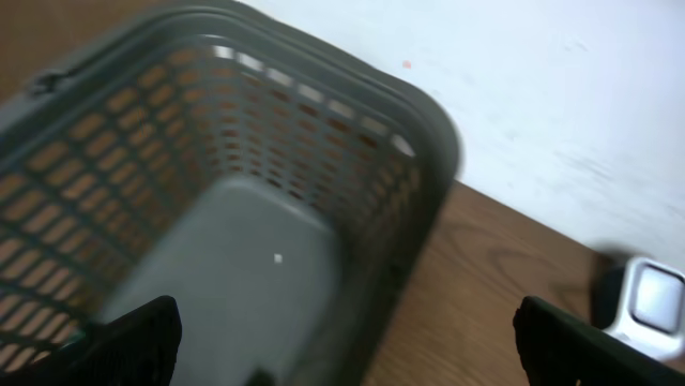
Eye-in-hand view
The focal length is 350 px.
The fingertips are 0.392 metres off the work surface.
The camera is 0.490 metres above the work surface.
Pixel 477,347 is 0.000 metres above the work surface.
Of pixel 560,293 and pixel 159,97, pixel 560,293 is lower.
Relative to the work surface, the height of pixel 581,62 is 0.278 metres.
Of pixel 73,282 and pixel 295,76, pixel 295,76 is higher.
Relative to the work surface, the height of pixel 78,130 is 0.245 metres.
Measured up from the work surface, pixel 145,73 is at 0.248 metres.
